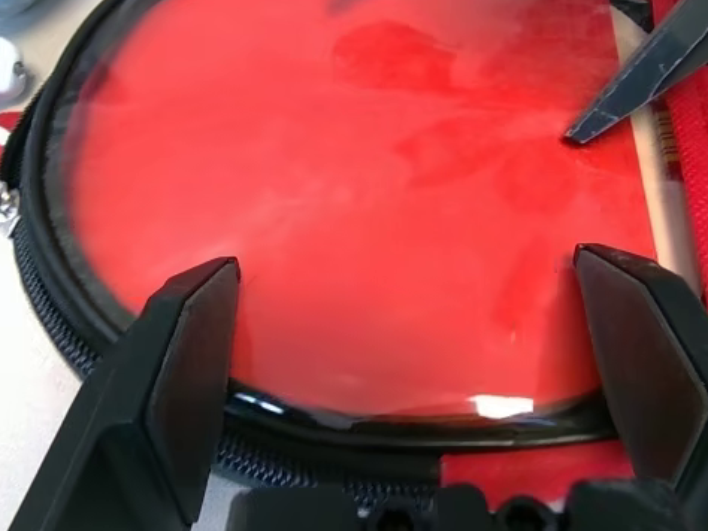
- What's the depth of the point at (381,175) in this frame?
- 14.0 centimetres.
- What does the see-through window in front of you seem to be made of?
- It looks like clear, shiny plastic.
- How much is the distance from the point at (381,175) to the spot at (514,439)?
- 6.6 centimetres.
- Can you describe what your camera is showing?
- I see black gripper fingers in front of a rounded black zippered case with a clear window, through which a smooth red surface shows.
- Work out how far the spot at (578,263) is from the camera's viewpoint.
- 12.0 centimetres.
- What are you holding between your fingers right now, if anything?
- Nothing that I can clearly see.
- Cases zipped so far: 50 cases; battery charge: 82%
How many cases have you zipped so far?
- 50 cases
